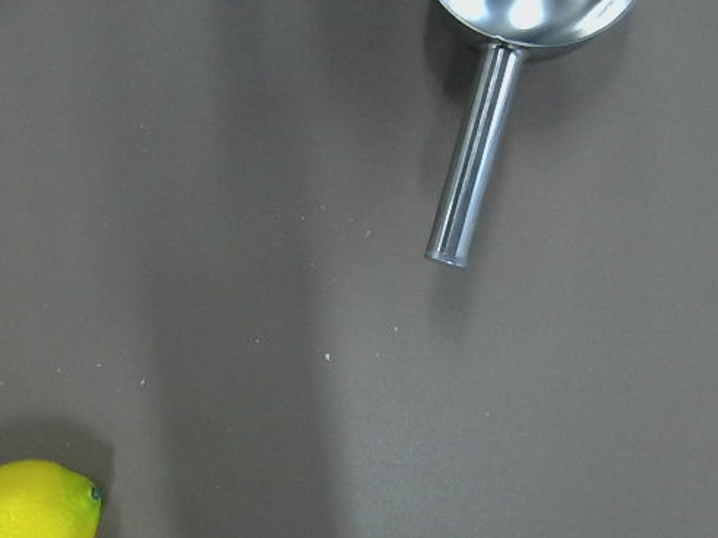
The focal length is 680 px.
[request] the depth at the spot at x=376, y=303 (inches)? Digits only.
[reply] 13.4
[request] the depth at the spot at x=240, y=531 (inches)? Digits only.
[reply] 14.0
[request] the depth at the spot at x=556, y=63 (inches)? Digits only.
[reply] 12.8
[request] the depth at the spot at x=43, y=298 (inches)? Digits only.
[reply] 13.7
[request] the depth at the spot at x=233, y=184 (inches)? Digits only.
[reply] 13.3
